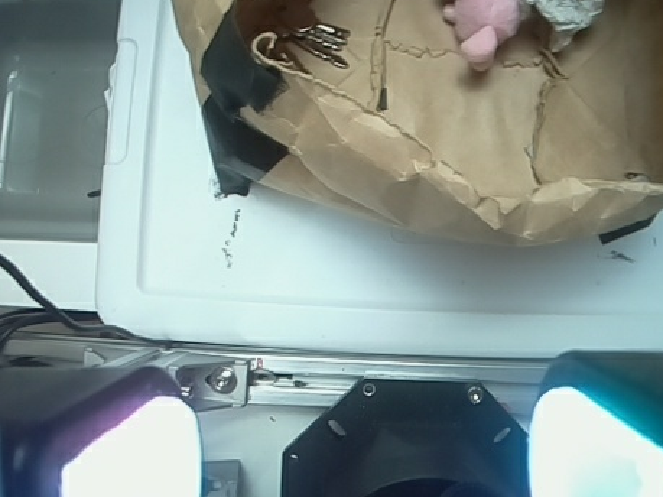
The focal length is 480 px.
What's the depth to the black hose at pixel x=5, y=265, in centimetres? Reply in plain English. From the lens, the black hose at pixel x=5, y=265 is about 30.0 cm away.
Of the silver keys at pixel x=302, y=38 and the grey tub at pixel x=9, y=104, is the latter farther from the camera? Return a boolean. true
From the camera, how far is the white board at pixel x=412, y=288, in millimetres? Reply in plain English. The depth of the white board at pixel x=412, y=288 is 282 mm.
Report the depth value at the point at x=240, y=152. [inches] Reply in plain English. Relative to the camera, the point at x=240, y=152 sits at a depth of 8.9 in.
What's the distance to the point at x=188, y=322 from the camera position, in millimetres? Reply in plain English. The camera is separated from the point at x=188, y=322 by 288 mm.
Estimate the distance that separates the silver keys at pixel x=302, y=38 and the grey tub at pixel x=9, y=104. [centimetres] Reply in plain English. Measured point to point, the silver keys at pixel x=302, y=38 and the grey tub at pixel x=9, y=104 are 23.2 cm apart.
